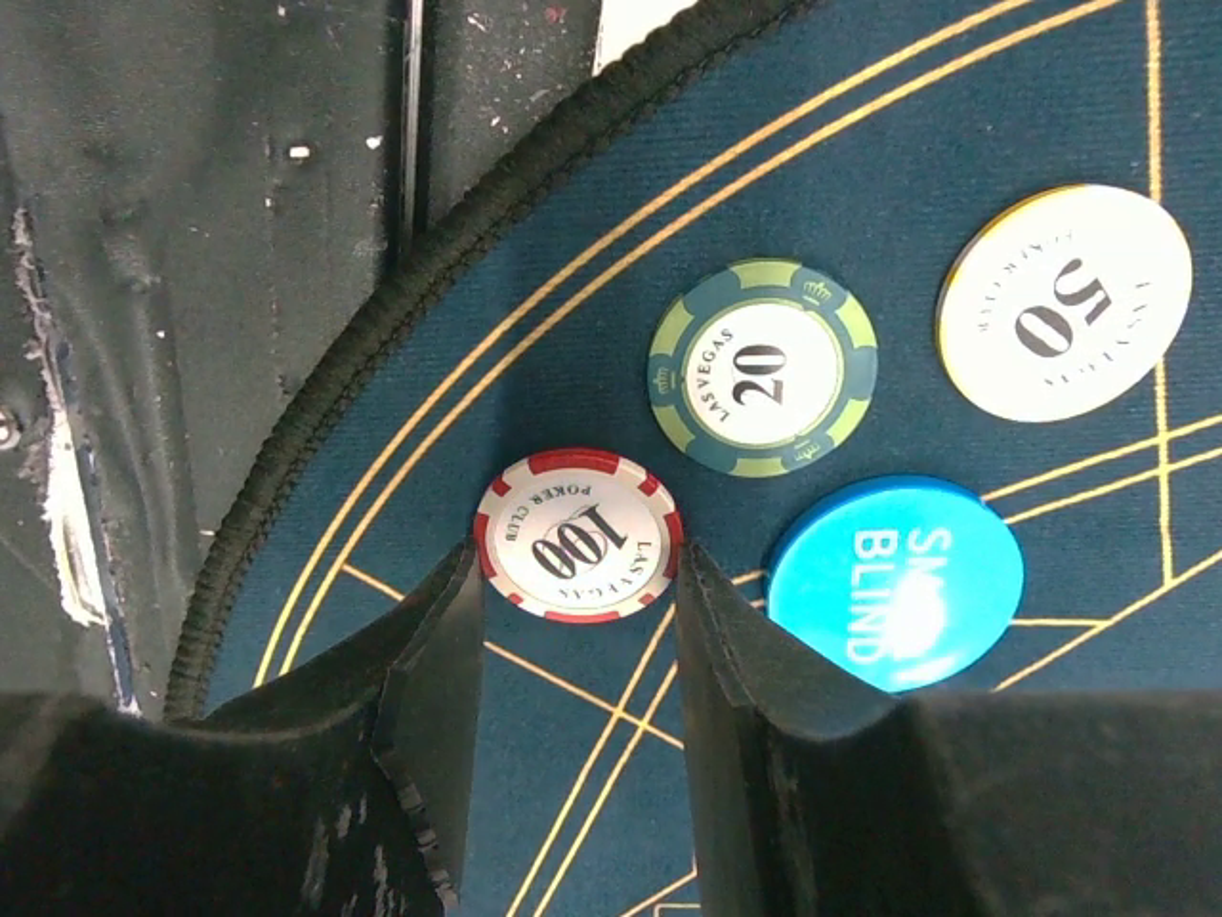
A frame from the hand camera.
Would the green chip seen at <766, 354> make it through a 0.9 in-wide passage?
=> no
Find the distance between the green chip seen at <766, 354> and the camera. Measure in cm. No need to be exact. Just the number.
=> 13
